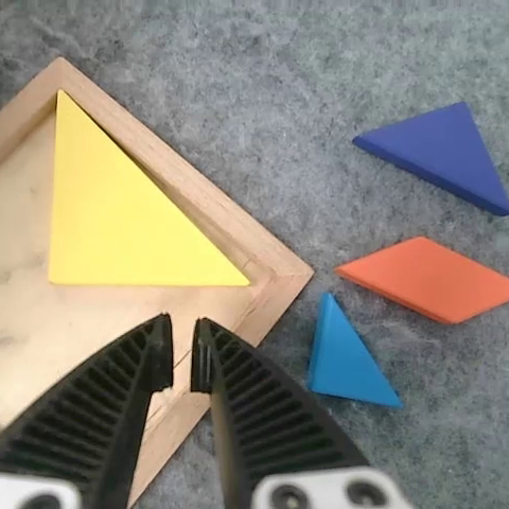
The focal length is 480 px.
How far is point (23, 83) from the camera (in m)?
0.18
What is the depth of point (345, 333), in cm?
16.8
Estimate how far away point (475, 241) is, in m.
0.19
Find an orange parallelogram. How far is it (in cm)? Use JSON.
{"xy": [434, 279], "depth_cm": 17.5}
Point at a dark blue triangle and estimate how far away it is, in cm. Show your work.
Position in the image: (438, 154)
Edge pixels: (429, 181), (467, 105)
Size in pixels = √((467 - 429)² + (181 - 105)²) = 85 px
Actual size ≈ 3.4 cm
Depth = focal length · actual size / size in pixels = 480 · 3.4 / 85 = 19.2 cm
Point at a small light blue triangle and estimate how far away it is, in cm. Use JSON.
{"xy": [345, 361], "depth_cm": 16.7}
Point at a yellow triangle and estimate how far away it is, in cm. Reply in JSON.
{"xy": [116, 212], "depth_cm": 16.5}
